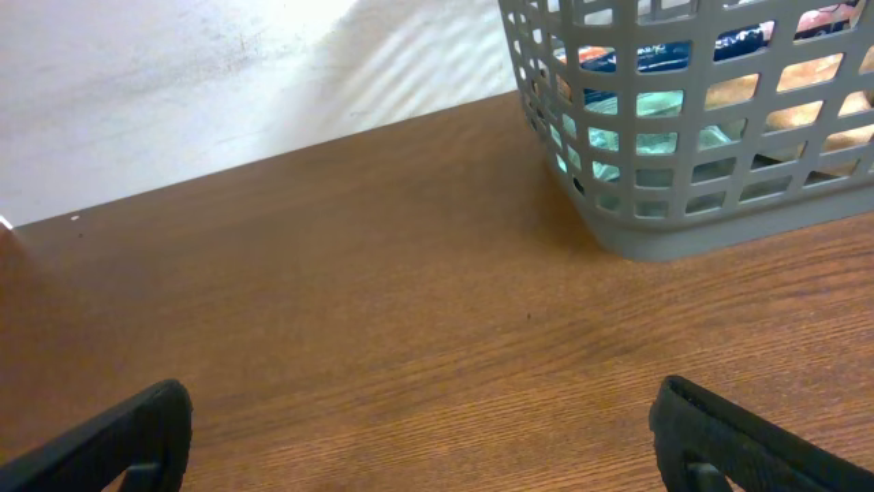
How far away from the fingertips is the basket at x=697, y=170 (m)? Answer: The gap from the gripper tips to the basket at x=697, y=170 is around 0.230 m.
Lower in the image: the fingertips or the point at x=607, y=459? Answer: In the image, the point at x=607, y=459 appears lower than the fingertips.
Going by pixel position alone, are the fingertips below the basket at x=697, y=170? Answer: Yes.
